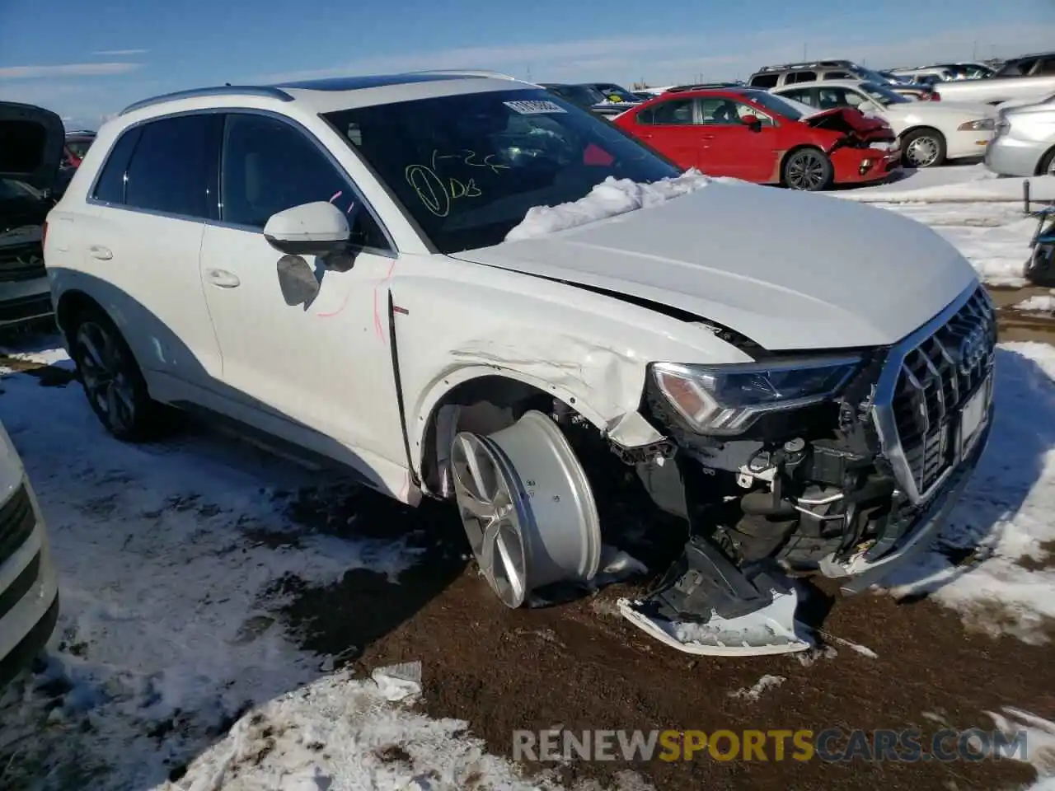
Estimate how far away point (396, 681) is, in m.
2.92
